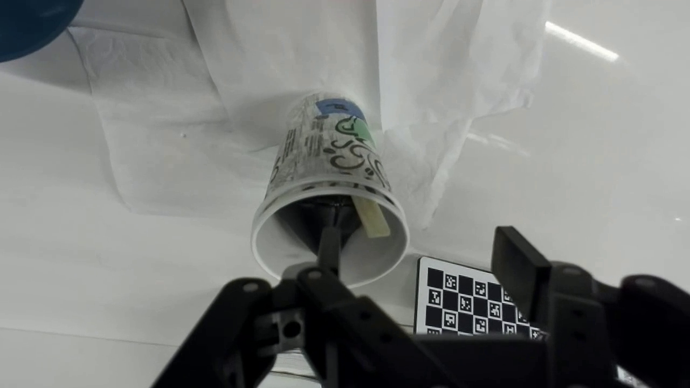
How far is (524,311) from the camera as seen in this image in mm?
139

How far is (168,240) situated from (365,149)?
0.26 metres

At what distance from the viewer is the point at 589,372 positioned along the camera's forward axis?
0.244ft

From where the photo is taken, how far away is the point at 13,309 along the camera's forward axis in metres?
0.47

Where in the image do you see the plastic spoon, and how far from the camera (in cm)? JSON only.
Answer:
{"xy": [371, 216], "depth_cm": 19.2}

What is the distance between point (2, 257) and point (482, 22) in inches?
19.57

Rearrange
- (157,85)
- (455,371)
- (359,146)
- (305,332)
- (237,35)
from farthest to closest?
(157,85)
(237,35)
(359,146)
(305,332)
(455,371)

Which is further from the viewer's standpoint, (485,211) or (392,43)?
(485,211)

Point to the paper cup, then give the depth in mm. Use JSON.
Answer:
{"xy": [324, 156], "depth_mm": 220}

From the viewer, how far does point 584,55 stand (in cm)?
28.6

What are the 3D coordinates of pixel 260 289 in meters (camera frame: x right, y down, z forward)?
(-0.025, 0.027, 0.113)

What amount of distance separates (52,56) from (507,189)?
1.237 ft

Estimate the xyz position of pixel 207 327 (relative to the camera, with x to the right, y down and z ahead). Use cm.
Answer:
(-3.4, 3.2, 9.7)

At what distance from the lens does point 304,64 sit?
0.27 m

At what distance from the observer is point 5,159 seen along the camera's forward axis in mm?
319

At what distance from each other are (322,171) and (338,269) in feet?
0.28

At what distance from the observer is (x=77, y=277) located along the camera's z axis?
436mm

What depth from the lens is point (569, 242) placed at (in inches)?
17.42

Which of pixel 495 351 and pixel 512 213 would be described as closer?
pixel 495 351
